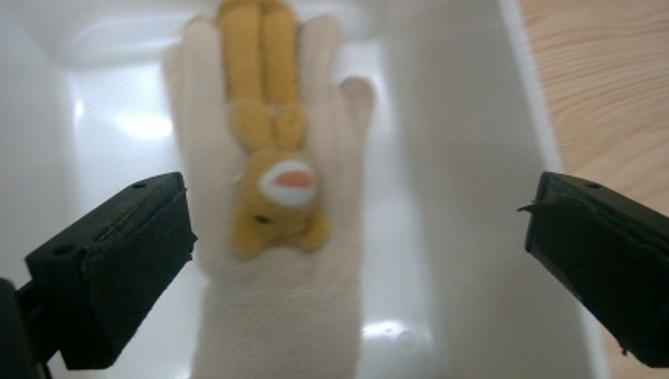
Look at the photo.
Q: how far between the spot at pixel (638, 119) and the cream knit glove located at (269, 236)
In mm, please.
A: My estimate is 271 millimeters.
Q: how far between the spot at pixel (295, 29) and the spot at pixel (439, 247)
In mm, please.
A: My estimate is 140 millimeters.
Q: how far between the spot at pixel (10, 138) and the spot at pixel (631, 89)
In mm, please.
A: My estimate is 374 millimeters.
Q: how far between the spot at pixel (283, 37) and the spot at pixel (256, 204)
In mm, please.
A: My estimate is 88 millimeters.
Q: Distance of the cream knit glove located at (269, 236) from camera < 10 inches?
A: Yes.
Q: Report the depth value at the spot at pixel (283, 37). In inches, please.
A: Roughly 6.8 inches from the viewpoint.
